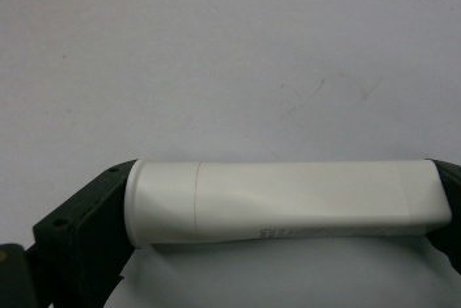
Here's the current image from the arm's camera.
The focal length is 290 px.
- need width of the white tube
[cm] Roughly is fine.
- about 2 cm
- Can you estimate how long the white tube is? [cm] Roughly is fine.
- about 8 cm
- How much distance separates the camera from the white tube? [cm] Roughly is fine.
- about 7 cm
